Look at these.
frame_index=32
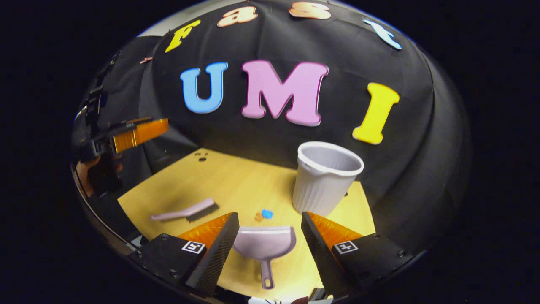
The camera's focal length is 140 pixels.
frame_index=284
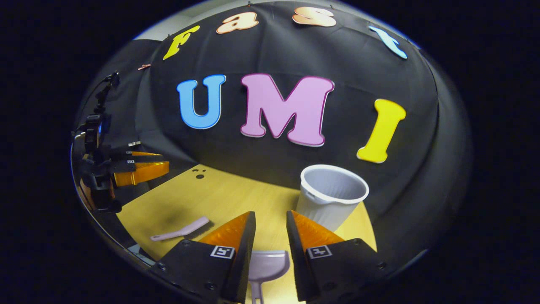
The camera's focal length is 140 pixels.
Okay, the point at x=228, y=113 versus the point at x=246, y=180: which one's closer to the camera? The point at x=228, y=113
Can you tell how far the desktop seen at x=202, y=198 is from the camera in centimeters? 62 centimetres
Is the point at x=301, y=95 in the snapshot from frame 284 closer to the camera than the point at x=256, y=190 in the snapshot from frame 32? Yes
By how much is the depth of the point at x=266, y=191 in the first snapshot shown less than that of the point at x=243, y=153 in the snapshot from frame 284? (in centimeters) 9 centimetres
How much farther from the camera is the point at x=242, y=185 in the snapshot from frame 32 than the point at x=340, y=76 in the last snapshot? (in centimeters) 27 centimetres
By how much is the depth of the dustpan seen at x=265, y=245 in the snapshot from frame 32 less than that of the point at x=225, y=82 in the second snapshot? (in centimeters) 16 centimetres
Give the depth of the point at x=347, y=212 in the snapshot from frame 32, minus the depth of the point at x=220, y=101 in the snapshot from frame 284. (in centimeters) -10 centimetres
